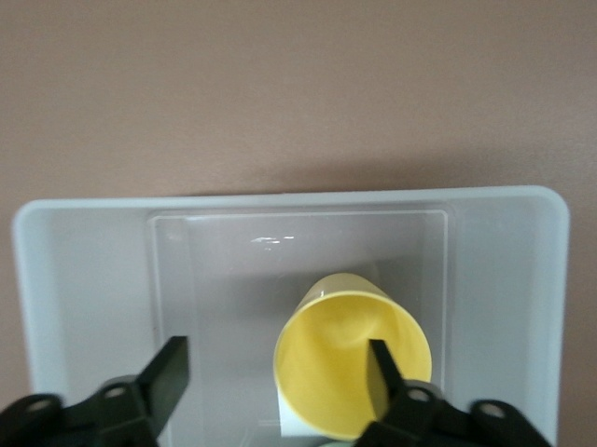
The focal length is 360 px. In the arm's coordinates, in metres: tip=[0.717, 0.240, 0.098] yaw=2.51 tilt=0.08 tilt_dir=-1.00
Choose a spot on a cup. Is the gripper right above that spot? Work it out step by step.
Cup: pixel (320, 356)
Going straight down, the gripper lands at: (283, 348)
Gap right in the image ≈ 0.017 m
Gap up in the image ≈ -0.026 m
Image right, in the arm's axes = (cos(yaw), sin(yaw)) = (cos(2.51), sin(2.51)) = (-0.807, 0.590)
Image up, in the arm's axes = (-sin(yaw), cos(yaw)) = (-0.590, -0.807)
Move = gap right × image right + gap up × image up = 0.017 × (-0.807, 0.590) + (-0.026) × (-0.590, -0.807) = (0.002, 0.031) m
Target = tip + move = (0.717, 0.240) + (0.002, 0.031) = (0.719, 0.271) m
Length of the move = √(0.002² + 0.031²) = 0.031 m
Lined up (within 0.02 m)? 0.031 ≥ 0.02, so no
